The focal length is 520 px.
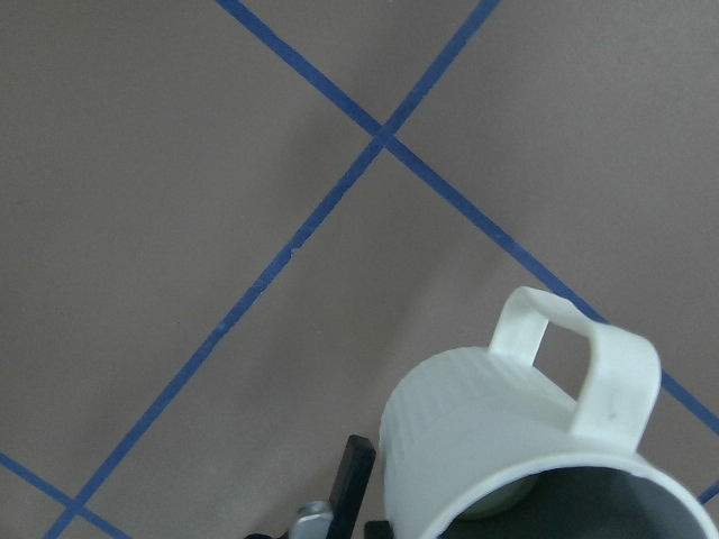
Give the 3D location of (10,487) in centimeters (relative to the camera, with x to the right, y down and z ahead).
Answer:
(-28.8, 17.8, 42.8)

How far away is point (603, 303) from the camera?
38.5 cm

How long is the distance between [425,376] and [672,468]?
33.8cm

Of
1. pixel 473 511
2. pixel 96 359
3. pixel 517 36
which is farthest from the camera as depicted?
pixel 96 359

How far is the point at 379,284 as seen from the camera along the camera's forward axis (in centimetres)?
38.2

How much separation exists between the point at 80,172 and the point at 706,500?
548mm

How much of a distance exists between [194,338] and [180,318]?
19mm

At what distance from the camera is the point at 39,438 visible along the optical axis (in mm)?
416

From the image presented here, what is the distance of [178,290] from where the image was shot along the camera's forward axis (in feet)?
1.262

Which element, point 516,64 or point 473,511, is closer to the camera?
point 473,511

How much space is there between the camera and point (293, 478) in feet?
1.391

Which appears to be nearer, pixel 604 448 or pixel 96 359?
pixel 604 448

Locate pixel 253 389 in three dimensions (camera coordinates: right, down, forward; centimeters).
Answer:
(-8.2, 9.0, 40.4)

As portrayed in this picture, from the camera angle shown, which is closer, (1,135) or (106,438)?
(1,135)

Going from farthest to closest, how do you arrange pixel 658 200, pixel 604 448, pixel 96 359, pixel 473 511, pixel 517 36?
1. pixel 96 359
2. pixel 658 200
3. pixel 517 36
4. pixel 473 511
5. pixel 604 448

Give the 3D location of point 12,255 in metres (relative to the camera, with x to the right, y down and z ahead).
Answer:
(-0.252, -0.012, 0.379)

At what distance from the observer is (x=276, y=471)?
0.422 meters

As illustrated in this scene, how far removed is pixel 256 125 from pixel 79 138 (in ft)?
0.402

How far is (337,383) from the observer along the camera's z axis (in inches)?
15.85

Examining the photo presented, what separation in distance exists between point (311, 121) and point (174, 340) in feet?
0.629

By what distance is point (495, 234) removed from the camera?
0.373 m

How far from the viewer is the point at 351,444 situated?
0.645 feet

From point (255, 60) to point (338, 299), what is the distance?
0.569ft
